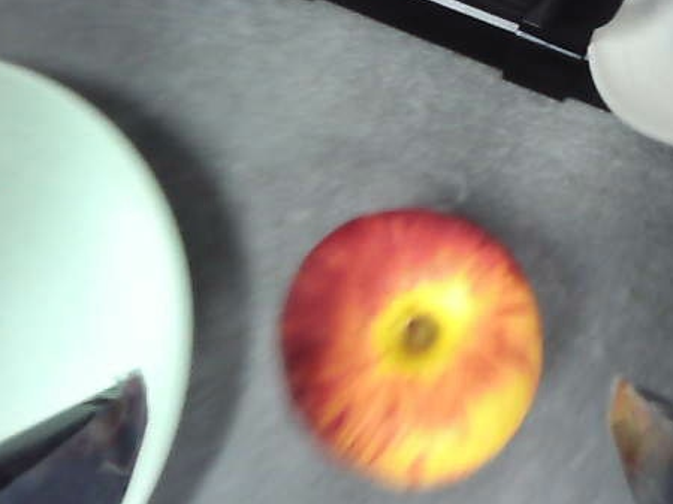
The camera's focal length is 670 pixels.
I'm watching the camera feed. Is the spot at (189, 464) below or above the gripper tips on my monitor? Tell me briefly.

The spot at (189, 464) appears below the gripper tips in the picture.

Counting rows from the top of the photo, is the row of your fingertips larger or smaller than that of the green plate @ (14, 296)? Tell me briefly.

The row number is larger for the fingertips.

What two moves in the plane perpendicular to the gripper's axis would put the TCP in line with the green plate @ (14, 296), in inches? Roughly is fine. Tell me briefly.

The gripper should go 5in left and 1in down.

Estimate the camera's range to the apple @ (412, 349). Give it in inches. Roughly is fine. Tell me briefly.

Roughly 6in.

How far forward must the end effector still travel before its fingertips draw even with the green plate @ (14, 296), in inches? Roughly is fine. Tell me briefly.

Still 4in.

